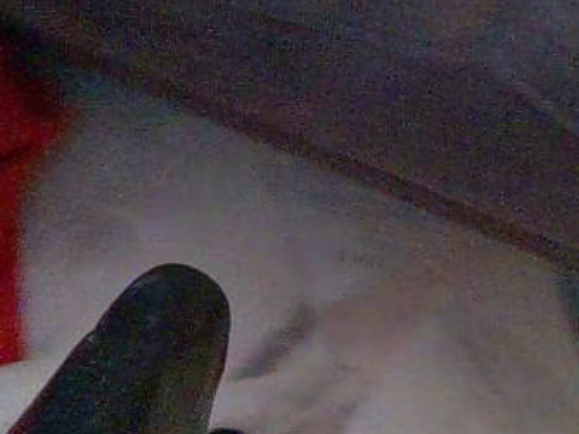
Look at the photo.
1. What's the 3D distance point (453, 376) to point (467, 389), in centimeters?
1.8
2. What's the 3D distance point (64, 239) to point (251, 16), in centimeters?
39.8
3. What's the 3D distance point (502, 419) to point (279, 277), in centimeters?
24.7
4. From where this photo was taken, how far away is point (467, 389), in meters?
0.635
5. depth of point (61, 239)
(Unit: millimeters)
659
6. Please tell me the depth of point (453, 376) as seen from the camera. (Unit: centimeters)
63.8
